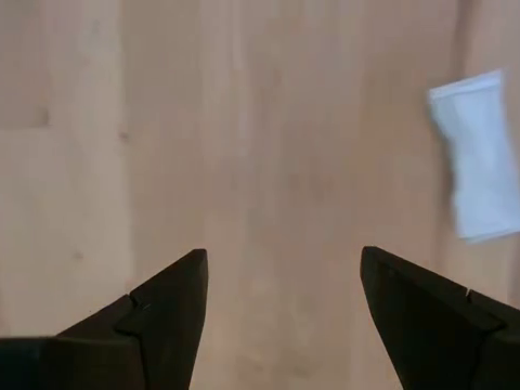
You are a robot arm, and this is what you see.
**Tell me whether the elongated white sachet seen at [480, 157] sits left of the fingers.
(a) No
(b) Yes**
(a) No

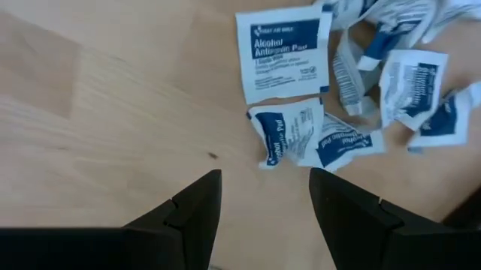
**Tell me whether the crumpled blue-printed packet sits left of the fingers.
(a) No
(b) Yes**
(a) No

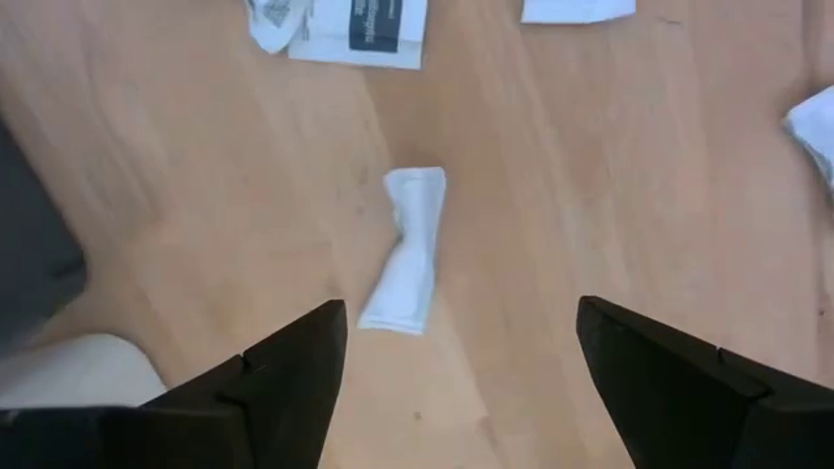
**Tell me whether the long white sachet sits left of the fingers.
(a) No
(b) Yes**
(b) Yes

